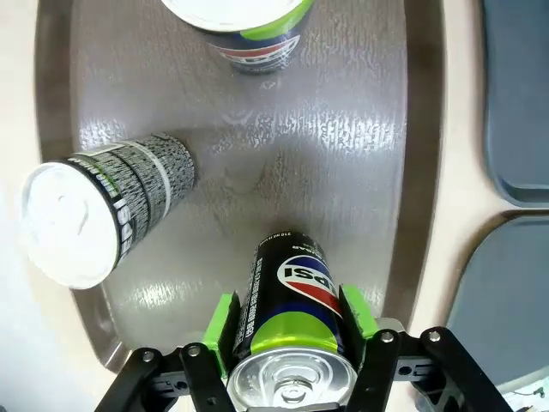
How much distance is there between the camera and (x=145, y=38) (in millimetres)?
172

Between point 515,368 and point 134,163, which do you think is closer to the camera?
point 134,163

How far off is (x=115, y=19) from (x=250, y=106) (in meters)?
0.123

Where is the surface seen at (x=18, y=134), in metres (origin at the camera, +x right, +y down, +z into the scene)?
(-0.232, -0.077, 0.195)

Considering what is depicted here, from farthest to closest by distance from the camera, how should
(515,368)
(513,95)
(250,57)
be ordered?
(515,368), (513,95), (250,57)

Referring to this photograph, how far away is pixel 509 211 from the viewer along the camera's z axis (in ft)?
0.735

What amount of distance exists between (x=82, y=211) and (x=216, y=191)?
12.1cm

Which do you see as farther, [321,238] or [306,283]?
[321,238]

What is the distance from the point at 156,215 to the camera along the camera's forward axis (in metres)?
0.138

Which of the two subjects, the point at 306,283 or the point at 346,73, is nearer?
the point at 306,283

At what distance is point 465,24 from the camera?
0.169 metres

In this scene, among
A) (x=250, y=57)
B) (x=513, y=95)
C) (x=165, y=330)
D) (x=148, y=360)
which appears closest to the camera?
(x=148, y=360)

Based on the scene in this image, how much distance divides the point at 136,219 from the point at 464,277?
0.262m

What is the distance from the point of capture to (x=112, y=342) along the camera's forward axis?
0.868 ft

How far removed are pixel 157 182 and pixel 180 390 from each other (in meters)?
0.092

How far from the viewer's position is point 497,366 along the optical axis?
0.980 ft

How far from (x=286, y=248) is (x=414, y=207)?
0.106 m

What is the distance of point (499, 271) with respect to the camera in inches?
9.55

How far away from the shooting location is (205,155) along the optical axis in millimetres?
204

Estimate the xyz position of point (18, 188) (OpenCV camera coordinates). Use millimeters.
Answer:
(-245, -31, 214)

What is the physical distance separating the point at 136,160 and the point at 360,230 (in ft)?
0.531

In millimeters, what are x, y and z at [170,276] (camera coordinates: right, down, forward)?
(-91, 45, 240)

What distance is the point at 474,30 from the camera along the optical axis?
0.556ft
